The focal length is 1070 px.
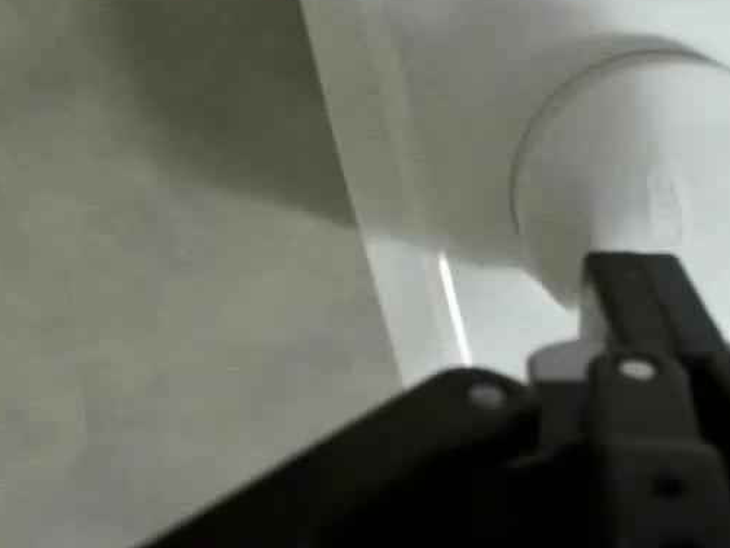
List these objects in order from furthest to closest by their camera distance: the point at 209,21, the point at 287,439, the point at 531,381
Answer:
1. the point at 287,439
2. the point at 209,21
3. the point at 531,381

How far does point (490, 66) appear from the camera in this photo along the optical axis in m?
0.188

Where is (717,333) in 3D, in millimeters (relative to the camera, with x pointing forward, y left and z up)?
(137, -46, -8)

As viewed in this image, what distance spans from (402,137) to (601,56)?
39 mm

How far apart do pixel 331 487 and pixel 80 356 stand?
30.3 cm

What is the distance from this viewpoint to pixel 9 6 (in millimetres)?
348

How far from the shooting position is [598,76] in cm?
18.4

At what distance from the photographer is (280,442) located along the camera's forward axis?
1.310 feet

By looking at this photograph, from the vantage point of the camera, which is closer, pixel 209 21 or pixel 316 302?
pixel 209 21

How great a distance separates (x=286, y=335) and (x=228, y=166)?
6.4cm

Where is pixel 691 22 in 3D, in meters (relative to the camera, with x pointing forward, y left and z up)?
(0.182, -0.057, 0.044)

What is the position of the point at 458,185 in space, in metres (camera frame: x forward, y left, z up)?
(0.200, -0.018, 0.017)

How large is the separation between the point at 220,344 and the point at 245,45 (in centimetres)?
10.7

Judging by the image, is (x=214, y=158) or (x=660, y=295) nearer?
(x=660, y=295)

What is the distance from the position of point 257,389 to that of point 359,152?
207 millimetres

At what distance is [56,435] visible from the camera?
403 mm

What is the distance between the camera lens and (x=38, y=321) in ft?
1.272

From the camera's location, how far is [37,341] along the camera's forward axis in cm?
39.1

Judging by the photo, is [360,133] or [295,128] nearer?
[360,133]

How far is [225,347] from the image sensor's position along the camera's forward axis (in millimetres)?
387

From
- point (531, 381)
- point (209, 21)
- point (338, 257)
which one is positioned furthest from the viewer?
point (338, 257)

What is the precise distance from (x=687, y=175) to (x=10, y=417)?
0.294m

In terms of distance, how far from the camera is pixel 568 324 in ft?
0.692
